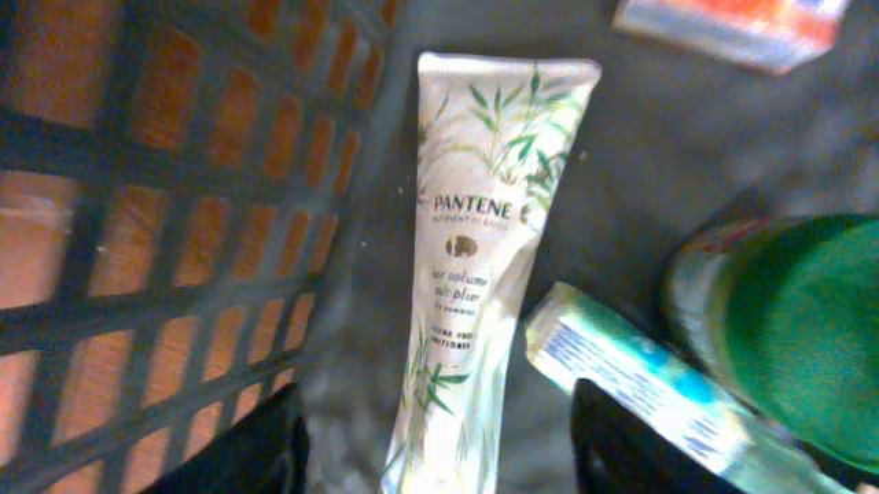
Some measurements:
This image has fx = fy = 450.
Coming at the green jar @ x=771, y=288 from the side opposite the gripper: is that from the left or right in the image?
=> right
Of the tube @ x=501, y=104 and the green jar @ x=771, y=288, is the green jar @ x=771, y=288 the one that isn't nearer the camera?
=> no
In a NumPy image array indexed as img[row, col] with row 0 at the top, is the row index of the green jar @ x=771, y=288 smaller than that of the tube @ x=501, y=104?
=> no
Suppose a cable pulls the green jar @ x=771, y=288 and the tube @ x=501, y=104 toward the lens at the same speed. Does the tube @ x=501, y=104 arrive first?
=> no
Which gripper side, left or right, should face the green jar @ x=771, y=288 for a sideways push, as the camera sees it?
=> right
